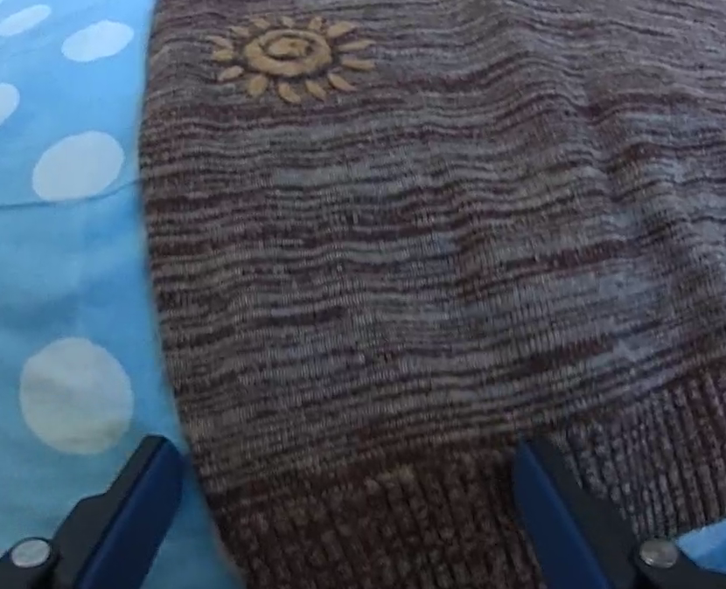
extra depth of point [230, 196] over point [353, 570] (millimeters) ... 30
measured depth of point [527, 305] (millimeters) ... 117
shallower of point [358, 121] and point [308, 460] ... point [308, 460]
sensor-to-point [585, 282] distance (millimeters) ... 120
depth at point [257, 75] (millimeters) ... 144
